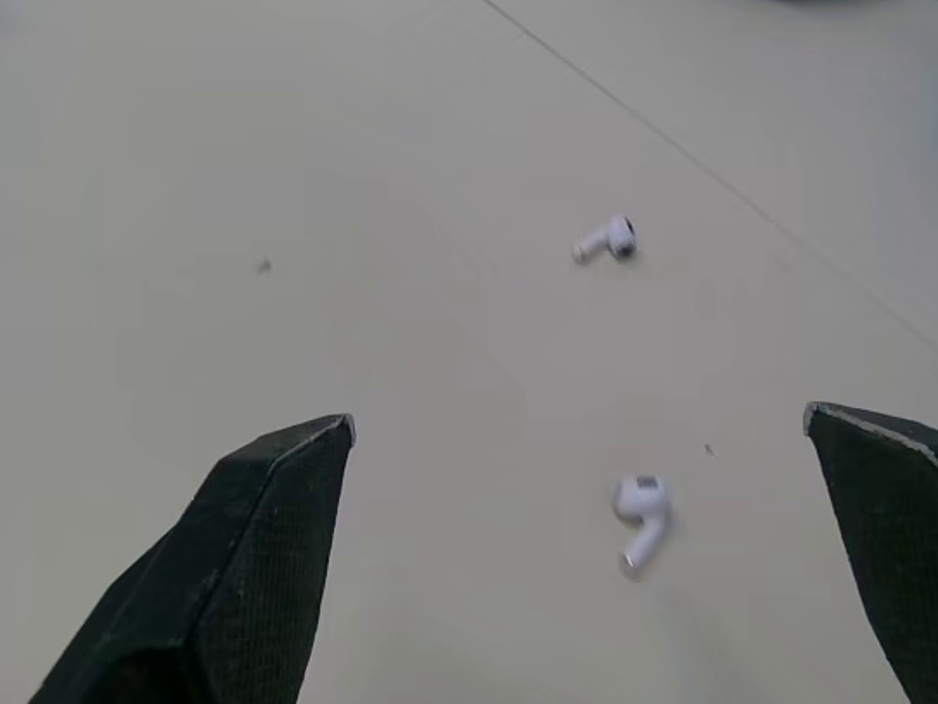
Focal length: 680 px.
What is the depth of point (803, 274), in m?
0.31
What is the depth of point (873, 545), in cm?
8.4
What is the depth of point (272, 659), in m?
0.07
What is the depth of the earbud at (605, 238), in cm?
29.5
